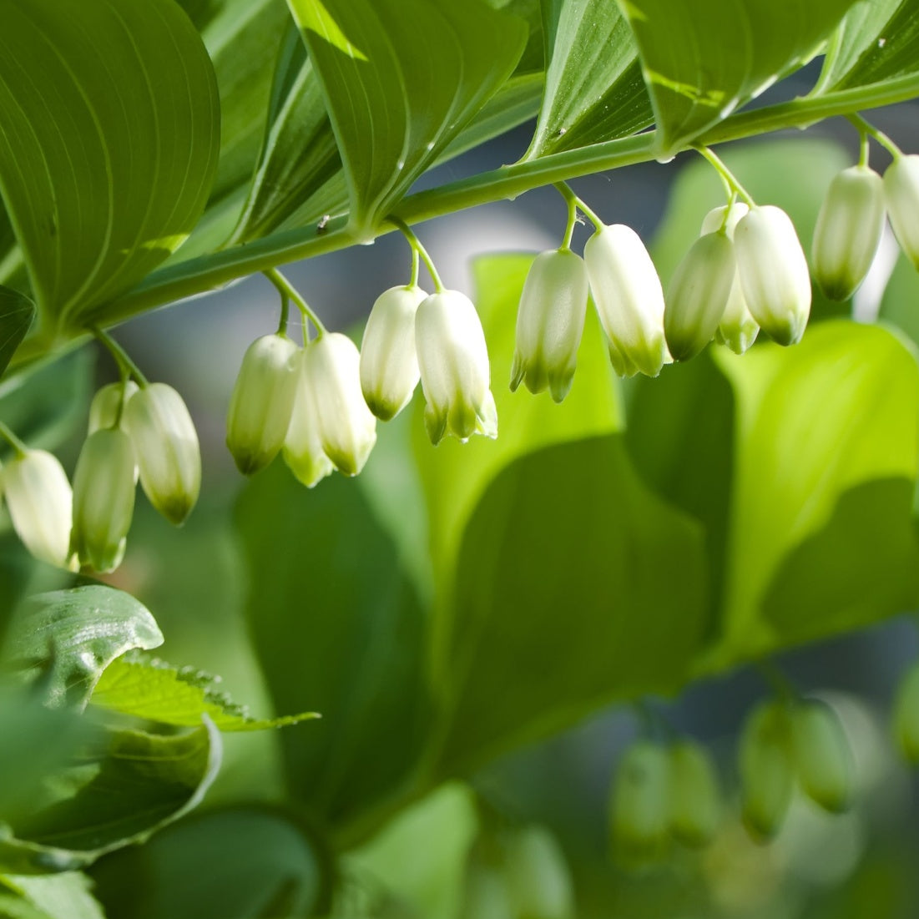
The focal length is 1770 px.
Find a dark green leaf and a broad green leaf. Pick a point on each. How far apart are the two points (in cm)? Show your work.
Dark green leaf: pixel (334, 640), depth ≈ 27.8 cm
Broad green leaf: pixel (514, 417), depth ≈ 25.8 cm
Difference in the image plane ≈ 4.5 cm
Depth difference = 27.8 - 25.8 = 2.0 cm
Distance = √(difference in the image plane² + depth difference²) = √(4.5² + 2.0²) = 4.9 cm
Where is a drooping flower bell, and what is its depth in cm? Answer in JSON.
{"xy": [702, 285], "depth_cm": 19.3}
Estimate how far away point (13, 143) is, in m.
0.193
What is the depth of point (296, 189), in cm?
21.1
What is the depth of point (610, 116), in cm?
20.1
